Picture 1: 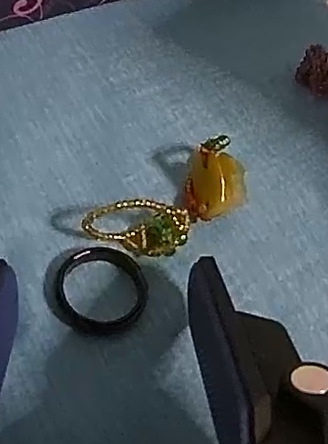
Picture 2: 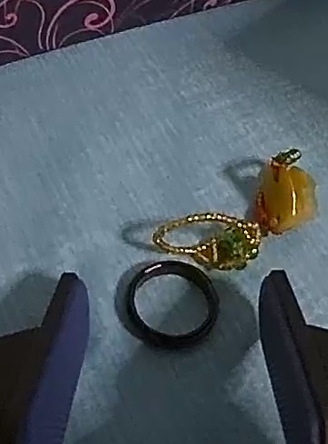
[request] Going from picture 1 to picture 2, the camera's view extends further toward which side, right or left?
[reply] Left.
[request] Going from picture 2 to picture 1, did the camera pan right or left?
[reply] Right.
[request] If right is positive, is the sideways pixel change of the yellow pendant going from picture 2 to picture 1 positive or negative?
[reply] Negative.
